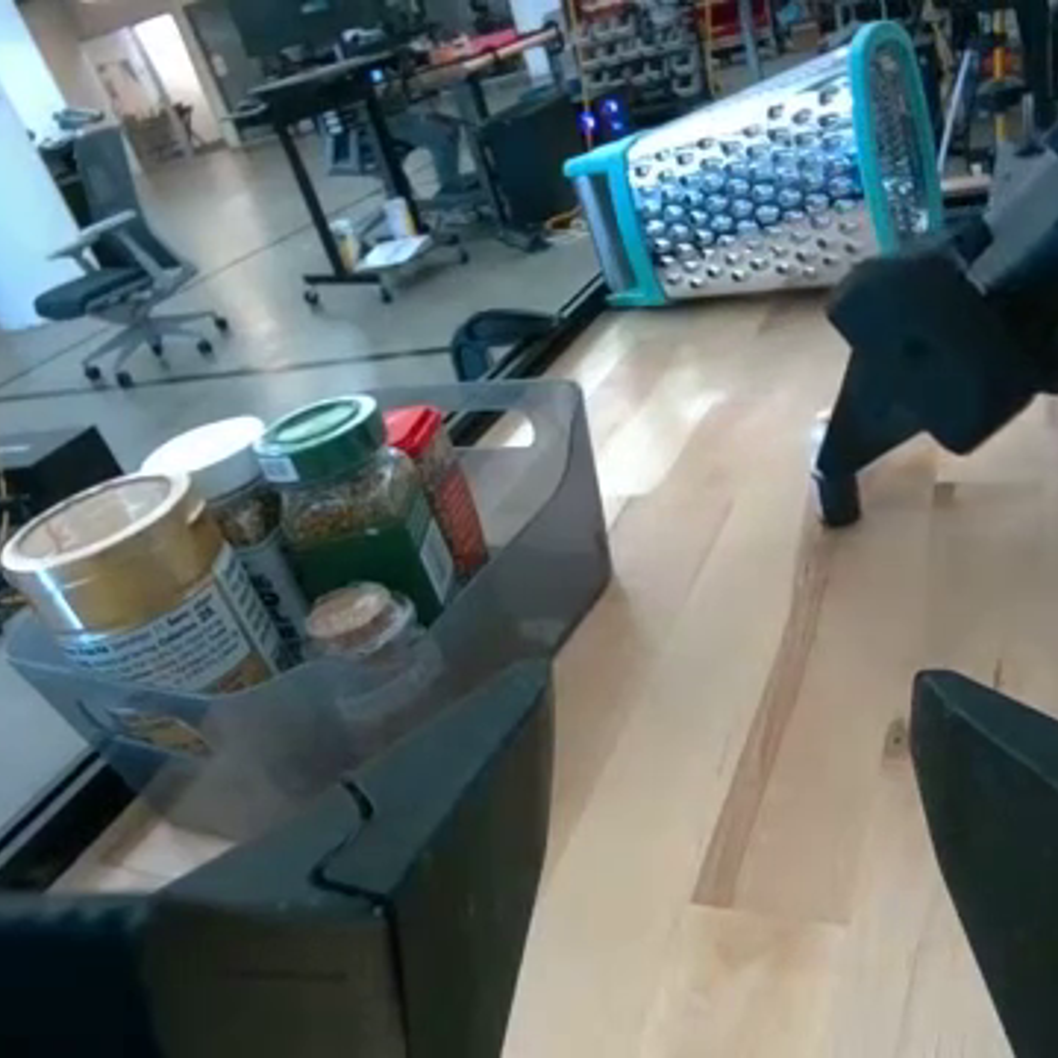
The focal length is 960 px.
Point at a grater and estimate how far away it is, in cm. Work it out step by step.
Position in the image: (742, 201)
Edge pixels: (603, 266), (927, 119)
Size in the image = √((927 - 603)² + (266 - 119)²) = 356 px
True size ≈ 23.5 cm
Depth = focal length × true size / size in the image = 960 × 23.5 / 356 = 63.4 cm
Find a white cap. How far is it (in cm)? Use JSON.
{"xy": [207, 454], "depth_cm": 33.0}
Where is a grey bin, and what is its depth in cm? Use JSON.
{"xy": [283, 733], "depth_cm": 27.4}
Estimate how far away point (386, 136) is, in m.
4.110
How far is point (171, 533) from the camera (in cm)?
28.7
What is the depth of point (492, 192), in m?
4.448
